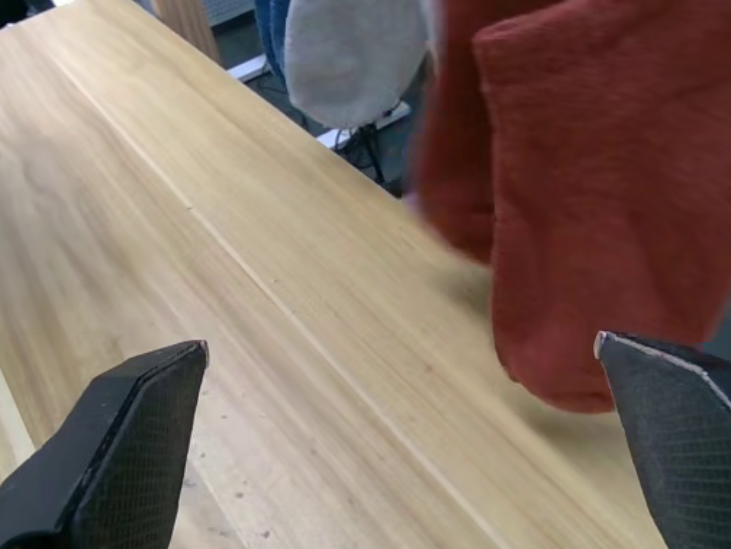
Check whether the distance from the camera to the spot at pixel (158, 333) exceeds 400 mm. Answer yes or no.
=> no
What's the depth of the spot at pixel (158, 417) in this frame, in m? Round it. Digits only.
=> 0.08
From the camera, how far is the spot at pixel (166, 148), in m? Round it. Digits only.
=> 0.39
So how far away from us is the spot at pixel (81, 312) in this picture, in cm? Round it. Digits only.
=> 32
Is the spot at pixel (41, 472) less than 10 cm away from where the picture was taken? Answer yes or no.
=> yes
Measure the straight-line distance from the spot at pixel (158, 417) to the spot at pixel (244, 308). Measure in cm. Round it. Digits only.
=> 23
